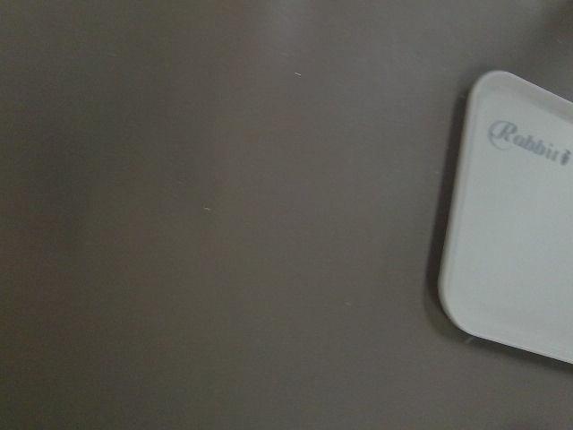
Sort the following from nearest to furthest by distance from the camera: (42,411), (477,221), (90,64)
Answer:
(42,411) → (90,64) → (477,221)

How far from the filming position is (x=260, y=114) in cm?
30.4

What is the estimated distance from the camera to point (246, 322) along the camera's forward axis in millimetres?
283

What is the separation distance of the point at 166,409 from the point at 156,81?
218 mm

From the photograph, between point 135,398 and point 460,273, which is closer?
point 135,398

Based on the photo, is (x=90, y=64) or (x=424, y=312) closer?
(x=90, y=64)

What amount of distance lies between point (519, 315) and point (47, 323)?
346 mm

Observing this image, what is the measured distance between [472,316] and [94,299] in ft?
0.902

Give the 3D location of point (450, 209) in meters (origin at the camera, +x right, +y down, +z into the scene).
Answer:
(0.132, -0.007, 0.335)

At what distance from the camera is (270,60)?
0.311 meters

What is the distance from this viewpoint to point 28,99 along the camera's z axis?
0.265 metres

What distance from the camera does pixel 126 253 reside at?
269 millimetres

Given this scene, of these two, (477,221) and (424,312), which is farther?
(477,221)

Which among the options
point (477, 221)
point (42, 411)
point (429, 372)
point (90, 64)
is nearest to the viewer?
point (42, 411)

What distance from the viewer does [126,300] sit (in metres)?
0.266

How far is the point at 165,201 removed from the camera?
279 mm

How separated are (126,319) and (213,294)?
0.056 metres

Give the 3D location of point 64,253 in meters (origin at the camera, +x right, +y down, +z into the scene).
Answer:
(-0.139, 0.023, 0.260)

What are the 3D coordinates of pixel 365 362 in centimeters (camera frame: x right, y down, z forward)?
(5.7, 10.5, 30.2)

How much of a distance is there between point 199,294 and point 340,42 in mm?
219

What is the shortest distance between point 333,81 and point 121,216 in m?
0.184

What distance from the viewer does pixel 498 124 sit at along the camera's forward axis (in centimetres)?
35.6

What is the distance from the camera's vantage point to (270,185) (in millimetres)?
299
